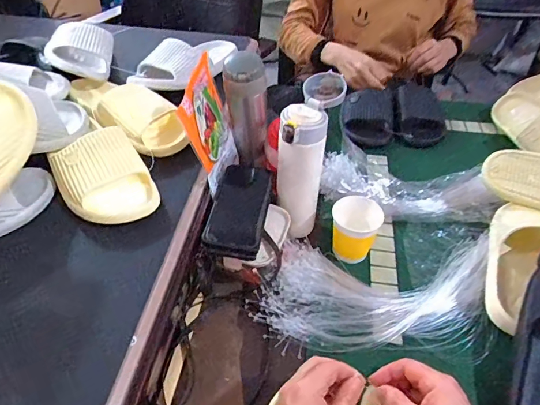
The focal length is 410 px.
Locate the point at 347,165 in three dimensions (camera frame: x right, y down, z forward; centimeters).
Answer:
(13.6, -6.5, 72.7)

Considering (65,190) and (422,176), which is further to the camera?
(422,176)

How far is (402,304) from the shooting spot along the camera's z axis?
569mm

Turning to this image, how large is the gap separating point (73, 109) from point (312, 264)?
438 mm

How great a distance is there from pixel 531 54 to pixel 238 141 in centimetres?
202.0

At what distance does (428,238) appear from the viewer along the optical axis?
653 mm

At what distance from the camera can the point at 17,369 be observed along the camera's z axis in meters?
0.403

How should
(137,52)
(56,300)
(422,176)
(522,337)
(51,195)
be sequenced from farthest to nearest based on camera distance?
(137,52)
(422,176)
(51,195)
(522,337)
(56,300)

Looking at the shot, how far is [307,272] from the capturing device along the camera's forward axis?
1.919 feet

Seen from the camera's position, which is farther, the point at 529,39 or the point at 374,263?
the point at 529,39

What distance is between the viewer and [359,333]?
54.0cm

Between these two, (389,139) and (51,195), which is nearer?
(51,195)

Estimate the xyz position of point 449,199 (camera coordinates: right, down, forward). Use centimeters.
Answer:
(29.0, -0.4, 66.8)

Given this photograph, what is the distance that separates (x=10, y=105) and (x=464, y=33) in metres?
0.998

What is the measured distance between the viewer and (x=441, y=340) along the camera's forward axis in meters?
0.545

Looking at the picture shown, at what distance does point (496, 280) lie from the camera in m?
0.540

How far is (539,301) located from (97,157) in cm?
58.2

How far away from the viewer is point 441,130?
2.736ft

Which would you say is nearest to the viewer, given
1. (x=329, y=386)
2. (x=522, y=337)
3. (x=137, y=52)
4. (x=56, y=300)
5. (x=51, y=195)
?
(x=329, y=386)

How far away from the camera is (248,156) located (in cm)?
71.1

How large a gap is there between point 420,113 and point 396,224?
12.92 inches

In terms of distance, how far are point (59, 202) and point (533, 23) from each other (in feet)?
7.548

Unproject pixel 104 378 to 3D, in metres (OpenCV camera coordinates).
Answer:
(-0.159, 0.170, 0.398)
